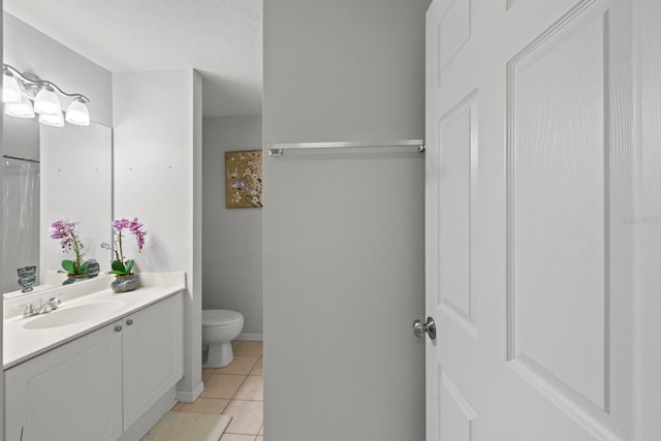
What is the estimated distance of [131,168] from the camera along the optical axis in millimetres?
2555

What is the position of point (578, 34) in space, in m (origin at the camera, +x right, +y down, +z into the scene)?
(0.34, -0.26, 0.46)

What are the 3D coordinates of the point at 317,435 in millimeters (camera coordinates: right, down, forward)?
(-51, 856, 1317)

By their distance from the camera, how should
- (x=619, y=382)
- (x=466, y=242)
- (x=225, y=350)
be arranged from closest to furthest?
1. (x=619, y=382)
2. (x=466, y=242)
3. (x=225, y=350)

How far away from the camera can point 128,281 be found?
2.39m

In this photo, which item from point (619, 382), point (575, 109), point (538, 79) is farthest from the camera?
point (538, 79)

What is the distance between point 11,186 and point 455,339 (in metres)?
2.39

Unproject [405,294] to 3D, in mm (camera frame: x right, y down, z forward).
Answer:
(294, 292, 1297)

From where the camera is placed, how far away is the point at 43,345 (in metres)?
1.40

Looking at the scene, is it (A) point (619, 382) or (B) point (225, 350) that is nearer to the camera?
(A) point (619, 382)

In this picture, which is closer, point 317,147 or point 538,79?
point 538,79

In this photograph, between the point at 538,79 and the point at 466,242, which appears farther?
the point at 466,242

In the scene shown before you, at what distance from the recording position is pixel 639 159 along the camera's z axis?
366 mm

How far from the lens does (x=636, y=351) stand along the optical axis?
36 centimetres

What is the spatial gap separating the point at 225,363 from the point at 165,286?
3.49ft

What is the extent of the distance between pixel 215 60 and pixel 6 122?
129 cm

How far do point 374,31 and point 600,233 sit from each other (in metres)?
1.16

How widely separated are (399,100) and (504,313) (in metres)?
0.92

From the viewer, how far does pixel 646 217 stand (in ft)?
1.17

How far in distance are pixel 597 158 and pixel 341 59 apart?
3.54ft

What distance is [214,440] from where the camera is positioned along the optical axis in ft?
6.64

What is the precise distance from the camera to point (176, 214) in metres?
2.53

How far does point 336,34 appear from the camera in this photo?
1.30 metres
